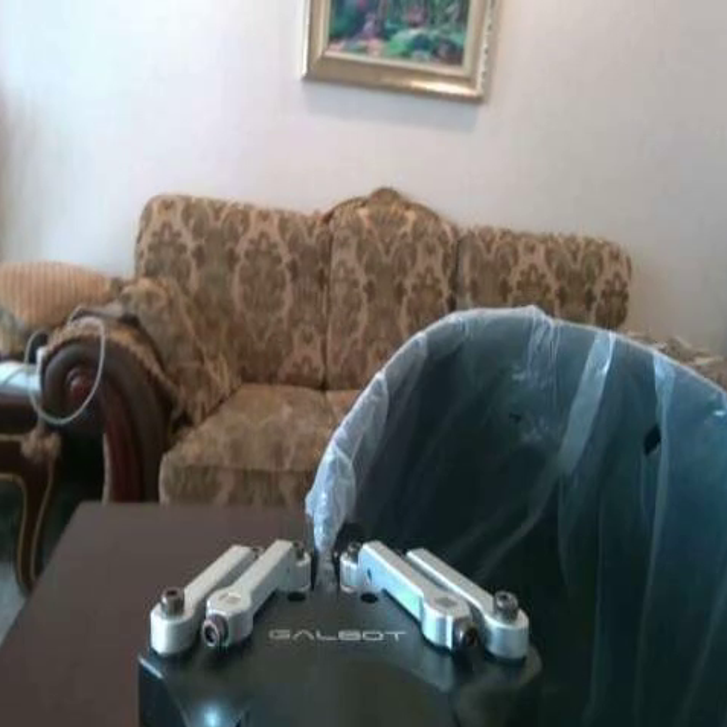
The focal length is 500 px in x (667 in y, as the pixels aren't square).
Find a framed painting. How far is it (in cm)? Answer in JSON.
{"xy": [419, 46], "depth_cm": 215.0}
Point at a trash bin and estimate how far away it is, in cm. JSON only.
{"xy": [535, 448], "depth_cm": 25.6}
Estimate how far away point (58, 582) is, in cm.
75.2
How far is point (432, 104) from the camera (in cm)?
220.6
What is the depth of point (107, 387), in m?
1.33
